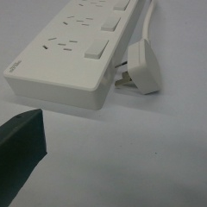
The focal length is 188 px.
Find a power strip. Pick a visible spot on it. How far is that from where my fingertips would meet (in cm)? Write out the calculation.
Where the fingertips would meet: at (132, 114), depth ≈ 11.2 cm
Power strip: at (73, 47), depth ≈ 17.5 cm
Forward = object depth - fingertip depth = 17.5 - 11.2 = 6.3 cm
Right of the fingertips ≈ -5.0 cm
Down from the fingertips ≈ -5.8 cm
Distance = sqrt(forward^2 + right^2 + down^2) = sqrt(6.3^2 + (-5.0)^2 + (-5.8)^2) = 9.9 cm
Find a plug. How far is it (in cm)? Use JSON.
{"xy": [143, 68], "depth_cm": 14.1}
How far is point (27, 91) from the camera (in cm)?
16.5
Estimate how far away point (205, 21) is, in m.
0.24
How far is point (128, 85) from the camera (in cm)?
17.2
